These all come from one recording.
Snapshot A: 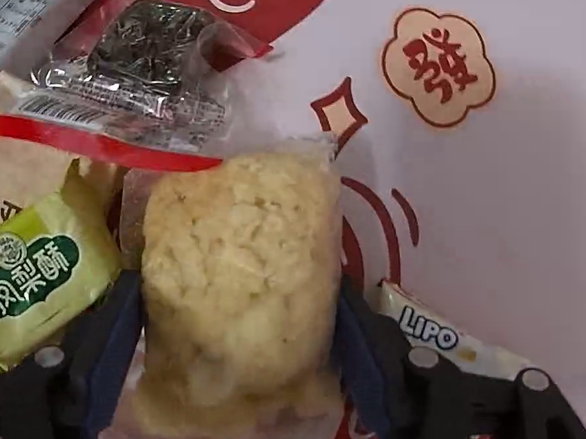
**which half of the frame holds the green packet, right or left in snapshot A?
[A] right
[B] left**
[B] left

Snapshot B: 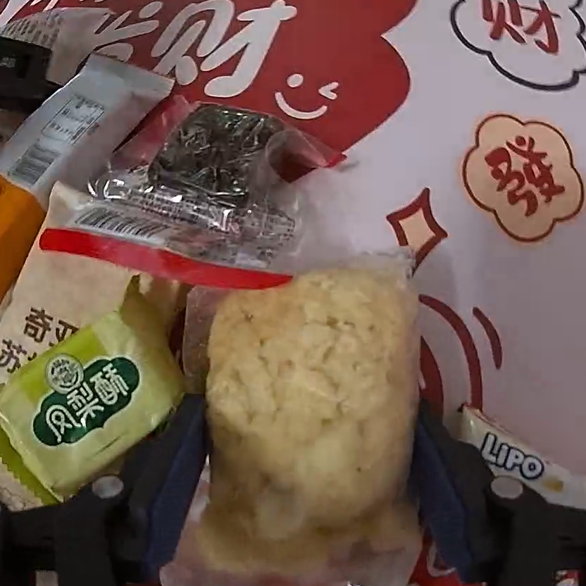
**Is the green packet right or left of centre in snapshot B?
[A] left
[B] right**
[A] left

